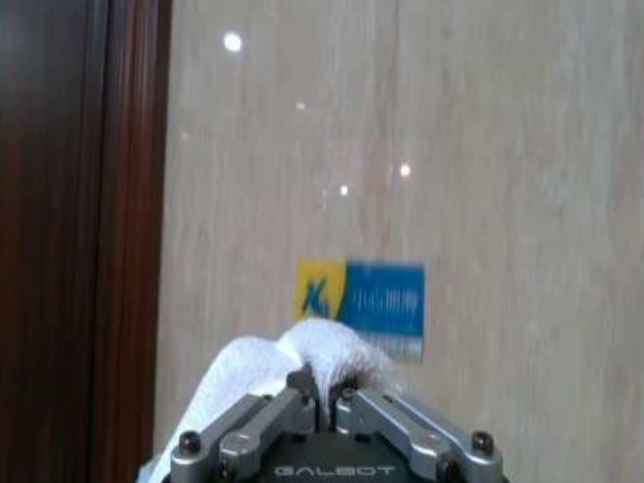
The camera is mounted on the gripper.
In this image, which is closer: the point at (470, 148) or the point at (201, 297)?
the point at (470, 148)

How far is it from the point at (611, 106) over to the point at (467, 32)?
about 11.9 centimeters

Estimate how far from the lens the point at (39, 89) is.
about 66.0 centimeters

distance camera the point at (218, 114)
about 45.1 centimeters

How far away does the point at (467, 32) sit from the point where this was shot?
about 38.5 centimeters

